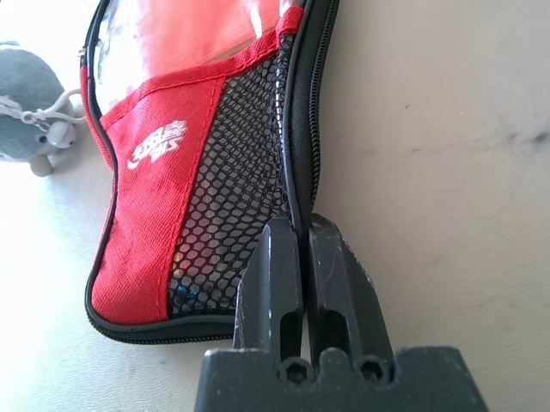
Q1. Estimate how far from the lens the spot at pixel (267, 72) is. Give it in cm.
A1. About 14.5 centimeters.

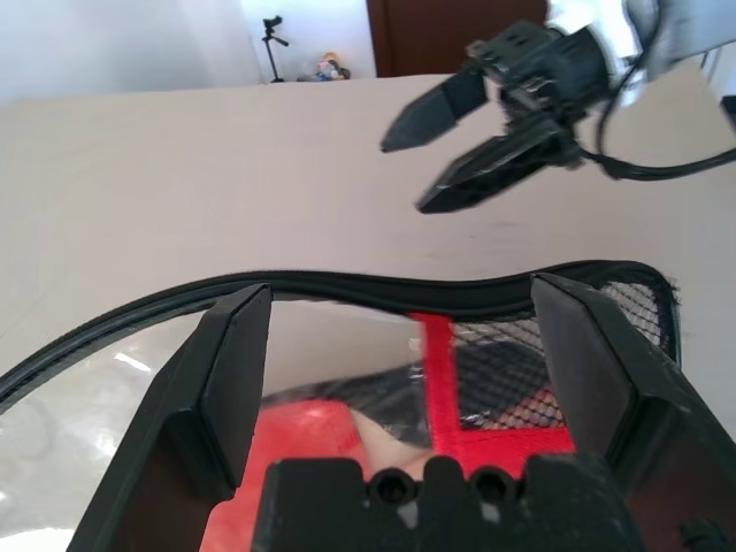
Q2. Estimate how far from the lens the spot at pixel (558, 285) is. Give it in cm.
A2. About 10.9 centimeters.

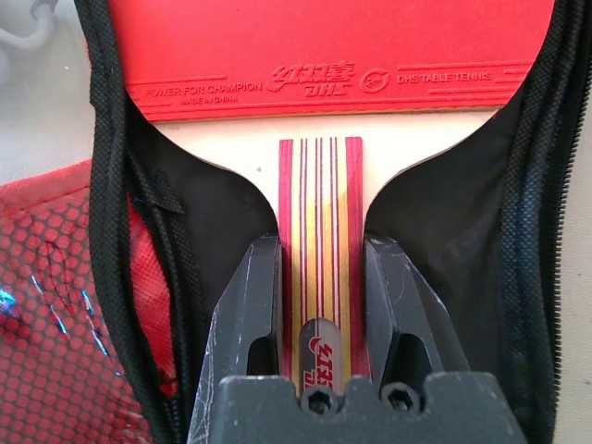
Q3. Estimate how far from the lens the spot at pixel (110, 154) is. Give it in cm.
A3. About 11.7 centimeters.

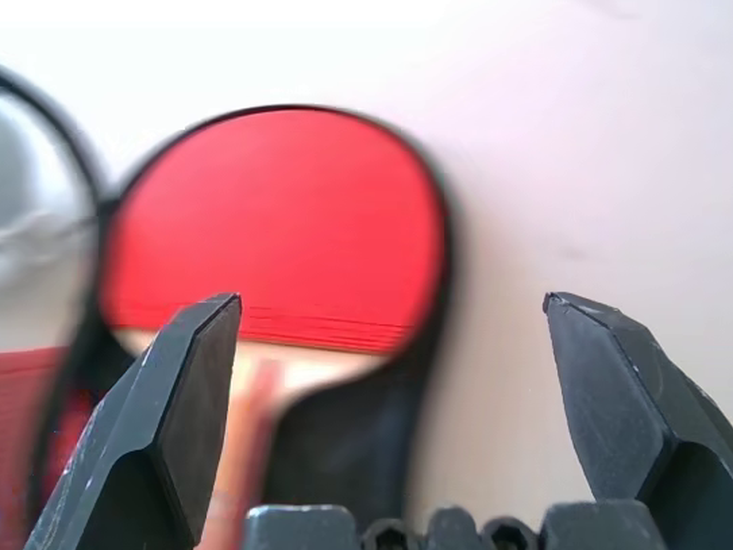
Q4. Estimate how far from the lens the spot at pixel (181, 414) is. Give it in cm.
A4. About 8.5 centimeters.

